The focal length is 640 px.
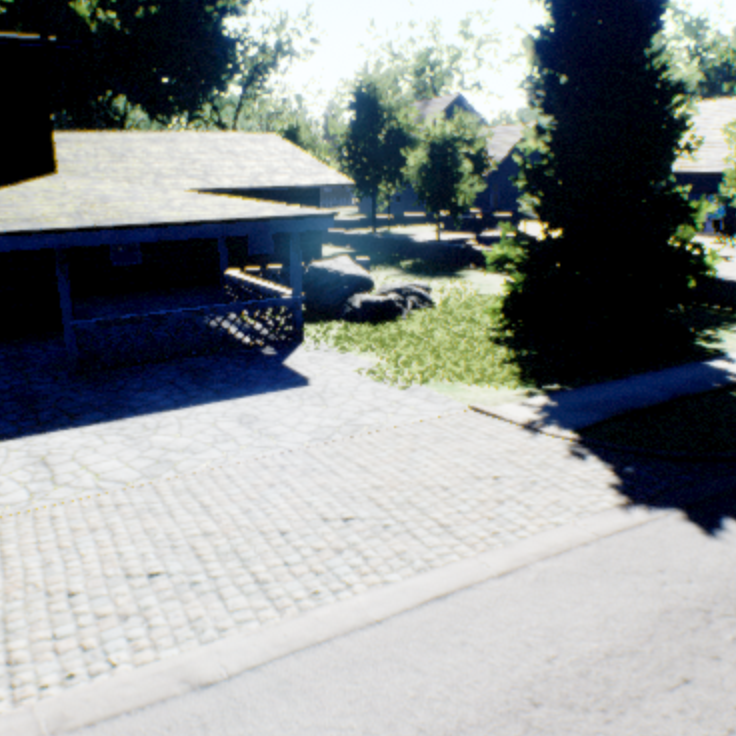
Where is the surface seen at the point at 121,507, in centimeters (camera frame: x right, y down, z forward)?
(-292, 162, 735)

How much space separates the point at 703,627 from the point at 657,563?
90 cm

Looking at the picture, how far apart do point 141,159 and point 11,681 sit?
68.7 feet

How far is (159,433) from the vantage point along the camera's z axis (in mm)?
9547

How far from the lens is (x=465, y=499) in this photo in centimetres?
765

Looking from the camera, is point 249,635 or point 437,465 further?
point 437,465

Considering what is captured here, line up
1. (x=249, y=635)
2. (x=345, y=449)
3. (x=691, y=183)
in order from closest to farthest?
(x=249, y=635) < (x=345, y=449) < (x=691, y=183)

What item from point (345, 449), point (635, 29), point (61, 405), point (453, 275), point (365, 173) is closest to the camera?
point (345, 449)

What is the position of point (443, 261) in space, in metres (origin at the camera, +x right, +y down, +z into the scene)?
(3.12, -4.69, 28.00)

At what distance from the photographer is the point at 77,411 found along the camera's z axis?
10422 millimetres

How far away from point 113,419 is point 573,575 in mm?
7206

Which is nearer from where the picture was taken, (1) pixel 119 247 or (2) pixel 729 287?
(2) pixel 729 287

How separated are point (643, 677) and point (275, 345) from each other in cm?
1071

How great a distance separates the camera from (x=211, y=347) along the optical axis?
14.4 m

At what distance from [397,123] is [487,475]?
27.9 m

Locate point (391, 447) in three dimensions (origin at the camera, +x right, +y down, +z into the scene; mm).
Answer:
(277, 1084, 9091)

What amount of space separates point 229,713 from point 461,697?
168 cm

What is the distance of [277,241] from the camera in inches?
945

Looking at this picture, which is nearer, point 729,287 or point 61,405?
point 61,405

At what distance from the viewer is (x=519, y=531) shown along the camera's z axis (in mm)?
7034

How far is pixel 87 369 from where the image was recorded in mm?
12437

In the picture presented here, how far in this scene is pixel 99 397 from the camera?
11.1m

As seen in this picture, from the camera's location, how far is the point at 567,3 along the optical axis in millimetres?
13748
